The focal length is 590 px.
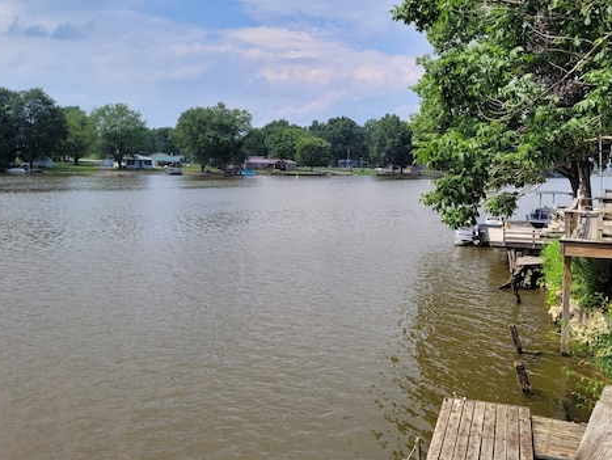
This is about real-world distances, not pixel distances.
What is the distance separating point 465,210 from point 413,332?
458 centimetres

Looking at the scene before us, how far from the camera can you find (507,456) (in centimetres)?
659

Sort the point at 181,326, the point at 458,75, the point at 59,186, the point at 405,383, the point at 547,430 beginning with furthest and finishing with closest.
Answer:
1. the point at 59,186
2. the point at 181,326
3. the point at 405,383
4. the point at 458,75
5. the point at 547,430

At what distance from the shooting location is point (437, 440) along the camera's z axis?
712cm

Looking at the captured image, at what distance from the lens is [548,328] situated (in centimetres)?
1689

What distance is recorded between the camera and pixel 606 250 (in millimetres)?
13293

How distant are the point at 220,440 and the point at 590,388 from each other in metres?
7.55

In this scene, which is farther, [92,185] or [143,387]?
[92,185]

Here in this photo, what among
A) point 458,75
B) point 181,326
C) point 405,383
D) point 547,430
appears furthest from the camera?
point 181,326

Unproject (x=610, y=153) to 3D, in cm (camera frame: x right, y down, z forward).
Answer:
(713, -178, 1336)

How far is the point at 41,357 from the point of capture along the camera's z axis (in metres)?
14.8

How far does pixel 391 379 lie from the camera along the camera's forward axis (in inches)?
525

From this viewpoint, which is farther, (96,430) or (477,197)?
(477,197)

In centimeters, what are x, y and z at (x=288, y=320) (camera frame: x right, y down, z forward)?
(-50, 273, 1788)

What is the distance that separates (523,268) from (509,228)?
17.2 ft

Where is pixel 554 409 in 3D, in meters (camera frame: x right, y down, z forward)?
(4.90, 3.53, 11.36)

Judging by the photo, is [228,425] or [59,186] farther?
[59,186]

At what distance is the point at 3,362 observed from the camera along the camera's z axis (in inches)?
567

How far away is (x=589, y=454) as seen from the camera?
175 cm

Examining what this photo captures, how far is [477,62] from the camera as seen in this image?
36.2 feet

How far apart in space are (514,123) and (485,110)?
0.73 m

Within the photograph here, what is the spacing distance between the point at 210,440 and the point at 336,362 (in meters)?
4.36

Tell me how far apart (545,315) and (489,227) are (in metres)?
13.7
